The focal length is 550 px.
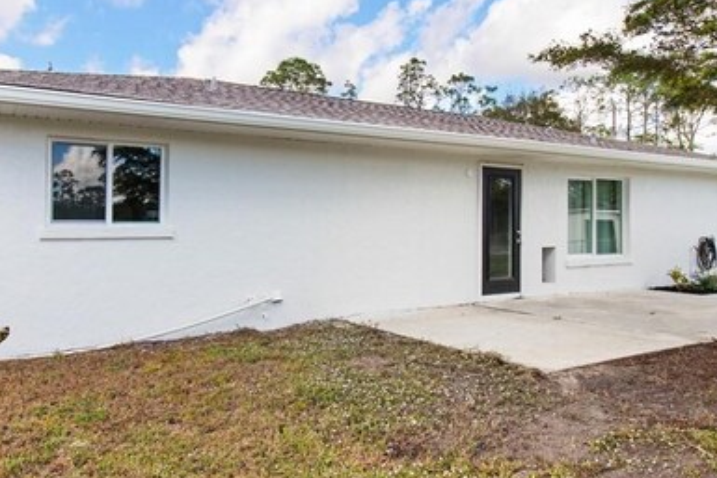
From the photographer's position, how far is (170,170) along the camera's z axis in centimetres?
626

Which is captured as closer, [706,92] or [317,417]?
[317,417]

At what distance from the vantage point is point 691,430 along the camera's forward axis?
4.08m

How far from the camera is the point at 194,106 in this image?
5.79 metres

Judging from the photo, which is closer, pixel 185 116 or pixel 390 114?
pixel 185 116

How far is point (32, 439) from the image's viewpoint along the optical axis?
338 centimetres

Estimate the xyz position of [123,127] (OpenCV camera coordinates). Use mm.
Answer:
(-2639, -1253, 5878)

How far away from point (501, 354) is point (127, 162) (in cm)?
457

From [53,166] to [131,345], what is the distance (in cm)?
216

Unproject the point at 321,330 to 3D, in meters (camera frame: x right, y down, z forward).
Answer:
(-0.50, 1.14, 6.92)

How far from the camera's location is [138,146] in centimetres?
609

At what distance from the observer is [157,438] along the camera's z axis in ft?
11.5

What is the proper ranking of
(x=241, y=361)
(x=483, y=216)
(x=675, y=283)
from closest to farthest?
(x=241, y=361) → (x=483, y=216) → (x=675, y=283)

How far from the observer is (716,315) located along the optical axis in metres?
8.64

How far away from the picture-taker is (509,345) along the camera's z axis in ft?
20.7

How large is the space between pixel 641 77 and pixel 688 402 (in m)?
3.17

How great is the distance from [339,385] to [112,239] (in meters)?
3.14

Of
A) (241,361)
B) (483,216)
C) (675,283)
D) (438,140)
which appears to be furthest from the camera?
(675,283)

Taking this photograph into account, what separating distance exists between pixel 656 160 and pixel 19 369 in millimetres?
10659

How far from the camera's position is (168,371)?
4.98 metres

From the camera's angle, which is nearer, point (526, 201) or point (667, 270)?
point (526, 201)

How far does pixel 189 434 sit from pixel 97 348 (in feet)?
9.26

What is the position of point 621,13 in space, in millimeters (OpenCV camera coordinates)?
(2589, -2273, 5971)
